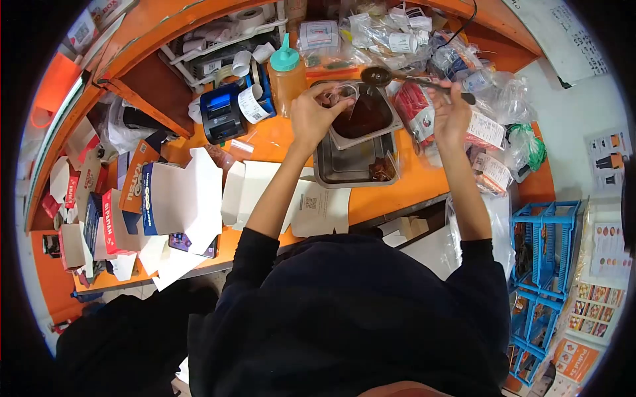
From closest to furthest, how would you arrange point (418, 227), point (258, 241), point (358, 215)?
1. point (258, 241)
2. point (358, 215)
3. point (418, 227)

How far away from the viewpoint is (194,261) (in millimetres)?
459

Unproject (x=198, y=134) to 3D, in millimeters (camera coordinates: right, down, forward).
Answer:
(-393, -217, 496)

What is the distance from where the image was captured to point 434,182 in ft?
1.806

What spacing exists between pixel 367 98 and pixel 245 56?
34.6 cm

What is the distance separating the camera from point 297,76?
0.348 m

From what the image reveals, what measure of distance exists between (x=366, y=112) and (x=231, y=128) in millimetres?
358

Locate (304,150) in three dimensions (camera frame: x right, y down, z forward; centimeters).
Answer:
(-4.1, -9.6, 33.7)

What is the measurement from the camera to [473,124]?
0.345m

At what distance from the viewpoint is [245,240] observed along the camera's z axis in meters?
0.325

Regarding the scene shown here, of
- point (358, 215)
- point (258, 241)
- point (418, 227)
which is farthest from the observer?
point (418, 227)

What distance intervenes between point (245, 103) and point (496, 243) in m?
0.866

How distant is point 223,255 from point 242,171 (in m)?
0.229

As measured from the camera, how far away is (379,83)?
0.323m

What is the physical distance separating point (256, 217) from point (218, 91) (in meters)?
0.383

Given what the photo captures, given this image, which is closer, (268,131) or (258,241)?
(258,241)

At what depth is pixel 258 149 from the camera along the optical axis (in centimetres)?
51.8

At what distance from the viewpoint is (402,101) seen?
47.7 cm

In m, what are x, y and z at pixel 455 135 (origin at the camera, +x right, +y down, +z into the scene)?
(0.210, -0.118, 0.276)

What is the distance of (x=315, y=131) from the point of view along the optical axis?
332 mm

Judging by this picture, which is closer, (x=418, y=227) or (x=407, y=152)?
(x=407, y=152)

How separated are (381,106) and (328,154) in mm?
192

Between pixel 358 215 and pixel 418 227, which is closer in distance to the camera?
pixel 358 215
